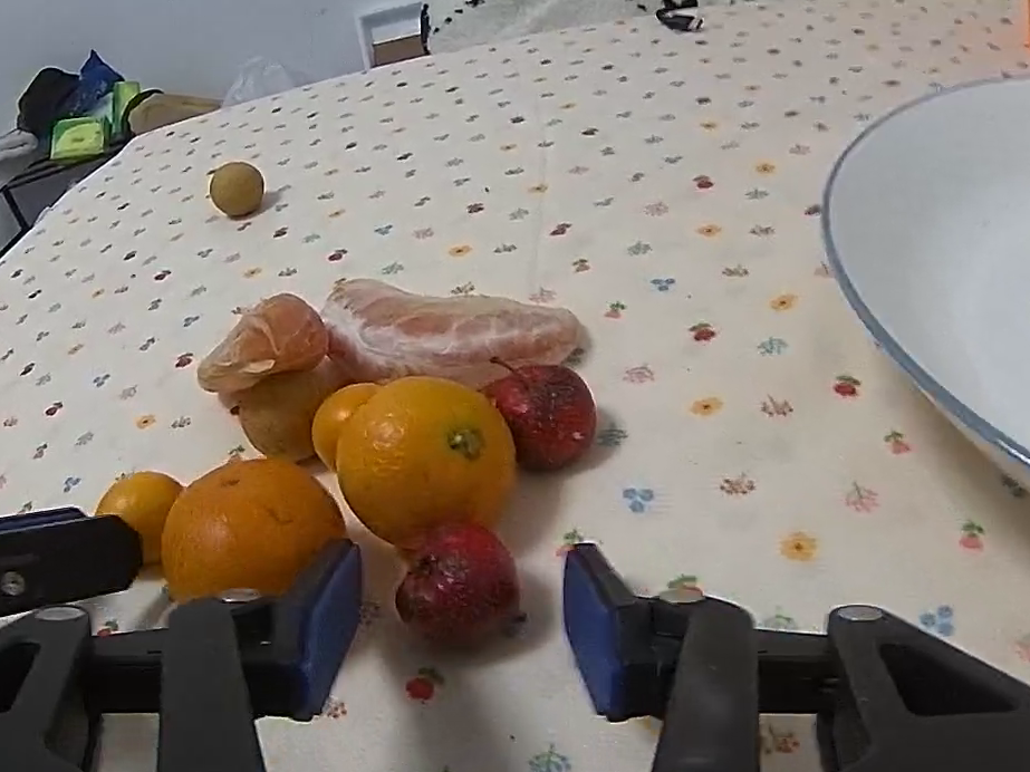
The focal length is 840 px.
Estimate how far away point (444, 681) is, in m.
0.161
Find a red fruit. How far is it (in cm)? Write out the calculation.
Position in the image: (458, 591)
Opposite edges: (399, 613), (511, 556)
Span in pixels = √((511 - 399)² + (613 - 556)²) = 126 px
True span ≈ 2.5 cm
Distance = focal length · true span / span in pixels = 840 · 2.5 / 126 = 16.7 cm
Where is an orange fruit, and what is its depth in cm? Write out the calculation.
Position in the image: (426, 456)
Opposite edges: (337, 476), (511, 438)
Span in pixels = √((511 - 337)² + (476 - 438)²) = 178 px
True span ≈ 3.8 cm
Distance = focal length · true span / span in pixels = 840 · 3.8 / 178 = 17.9 cm
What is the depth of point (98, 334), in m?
0.327
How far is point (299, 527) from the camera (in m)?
0.166
